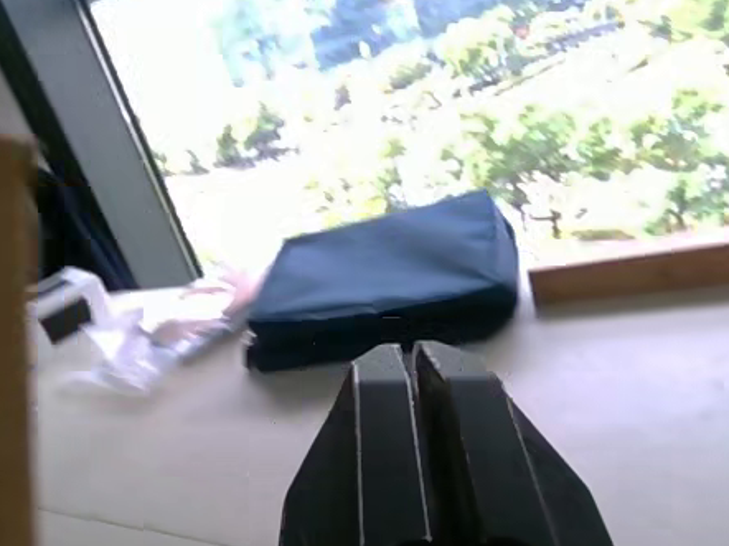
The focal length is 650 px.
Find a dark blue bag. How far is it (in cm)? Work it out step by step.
Position in the image: (388, 281)
Edges: (248, 322), (517, 255)
Size in pixels = sqrt((517 - 248)**2 + (322 - 255)**2) = 277 px
True size ~ 22.5 cm
Depth = focal length * true size / size in pixels = 650 * 22.5 / 277 = 52.8 cm
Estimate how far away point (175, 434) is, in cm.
50.5
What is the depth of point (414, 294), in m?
0.481
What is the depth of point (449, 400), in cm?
7.5
